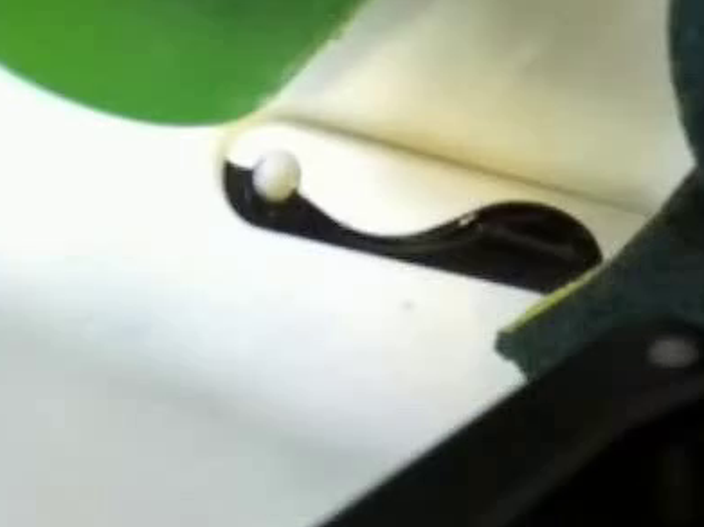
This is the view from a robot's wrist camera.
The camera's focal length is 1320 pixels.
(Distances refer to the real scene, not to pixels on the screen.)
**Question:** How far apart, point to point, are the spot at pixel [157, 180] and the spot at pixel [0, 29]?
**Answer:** About 55 millimetres.

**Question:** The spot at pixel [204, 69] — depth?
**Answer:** 170 millimetres or so.

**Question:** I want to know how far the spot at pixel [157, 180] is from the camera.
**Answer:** It's roughly 221 millimetres from the lens.

